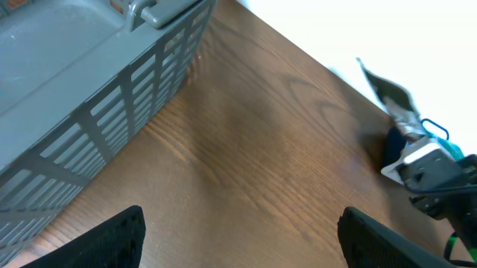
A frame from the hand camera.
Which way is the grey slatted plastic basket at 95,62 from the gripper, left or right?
Looks like left.
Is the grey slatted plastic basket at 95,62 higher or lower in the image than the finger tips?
The grey slatted plastic basket at 95,62 is higher in the image.
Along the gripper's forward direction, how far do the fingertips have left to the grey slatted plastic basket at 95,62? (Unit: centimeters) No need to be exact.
It's 4 cm.
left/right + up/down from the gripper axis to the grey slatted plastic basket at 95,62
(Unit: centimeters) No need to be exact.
Move the gripper 7 cm to the left and 5 cm up.
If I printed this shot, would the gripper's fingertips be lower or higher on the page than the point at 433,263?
In the shot, the gripper's fingertips appear higher than the point at 433,263.
